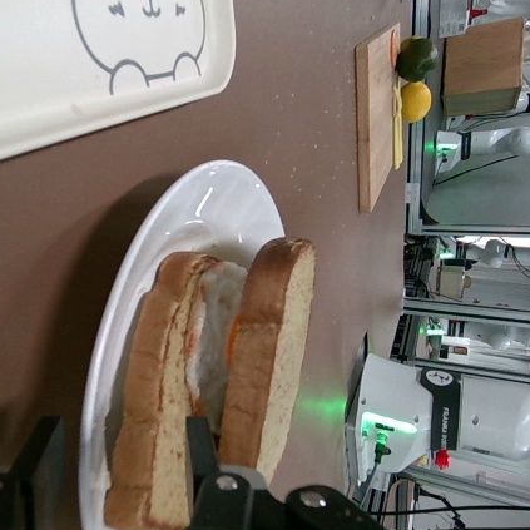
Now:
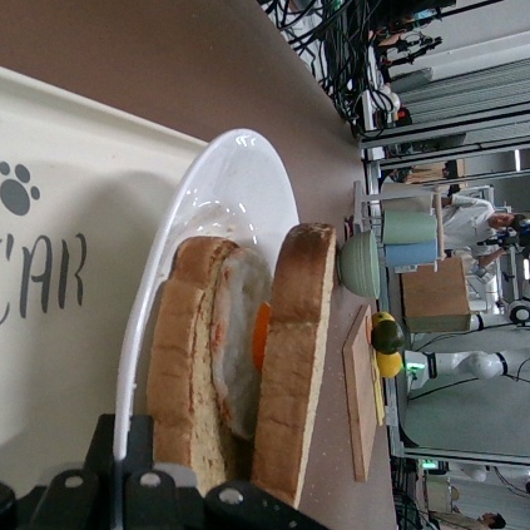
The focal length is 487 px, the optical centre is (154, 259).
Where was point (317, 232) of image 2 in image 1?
moved
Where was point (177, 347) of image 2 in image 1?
moved
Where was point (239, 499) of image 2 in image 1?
on the gripper
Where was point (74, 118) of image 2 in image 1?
out of view
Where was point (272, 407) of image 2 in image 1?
moved
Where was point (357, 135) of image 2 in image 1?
out of view
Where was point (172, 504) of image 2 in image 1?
on the gripper
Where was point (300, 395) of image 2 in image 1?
moved
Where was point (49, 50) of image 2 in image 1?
out of view
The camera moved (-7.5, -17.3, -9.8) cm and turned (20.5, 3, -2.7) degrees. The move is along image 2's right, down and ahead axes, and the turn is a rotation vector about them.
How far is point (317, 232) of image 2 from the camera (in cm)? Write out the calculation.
Match in image 1: it moved, so can't triangulate
Depth ≈ 19.9 cm
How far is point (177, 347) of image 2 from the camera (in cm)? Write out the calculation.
Match in image 1: it moved, so can't triangulate
Depth ≈ 18.0 cm
